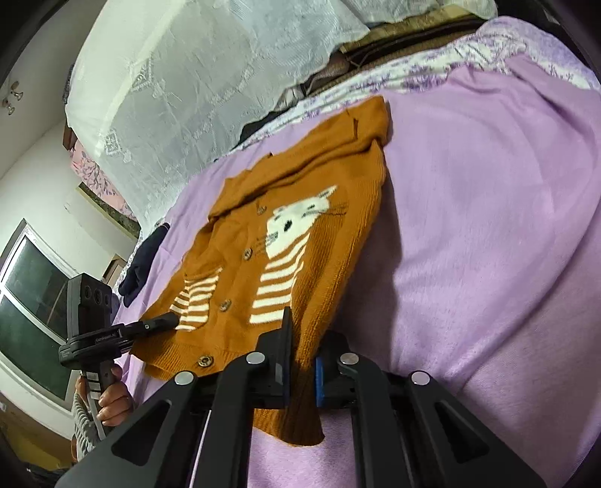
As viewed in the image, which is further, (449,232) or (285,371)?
(449,232)

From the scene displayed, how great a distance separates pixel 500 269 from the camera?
3.30 inches

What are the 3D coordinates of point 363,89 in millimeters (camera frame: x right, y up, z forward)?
(108, 298, 326)

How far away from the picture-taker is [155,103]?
0.654 meters

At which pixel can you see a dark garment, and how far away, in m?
(143,263), 0.470 m

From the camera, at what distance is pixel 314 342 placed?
94 mm

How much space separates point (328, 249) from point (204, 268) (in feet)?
0.633

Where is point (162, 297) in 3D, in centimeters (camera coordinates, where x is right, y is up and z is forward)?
(-19.6, -5.8, 27.7)

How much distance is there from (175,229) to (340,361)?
23.71 inches

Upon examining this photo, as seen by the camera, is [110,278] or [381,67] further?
[110,278]

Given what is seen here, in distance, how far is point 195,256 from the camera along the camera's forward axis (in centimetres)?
31.5

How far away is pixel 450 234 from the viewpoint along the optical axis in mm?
115

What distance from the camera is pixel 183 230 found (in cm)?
51.9

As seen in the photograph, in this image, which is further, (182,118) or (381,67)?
(182,118)

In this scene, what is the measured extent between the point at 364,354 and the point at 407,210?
0.099 meters

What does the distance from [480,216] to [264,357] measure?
0.137 meters

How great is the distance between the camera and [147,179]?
37.87 inches

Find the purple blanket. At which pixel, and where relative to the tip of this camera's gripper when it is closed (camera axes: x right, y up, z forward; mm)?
[488,225], offset (105, 53, -30)

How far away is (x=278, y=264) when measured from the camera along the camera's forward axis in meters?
0.187
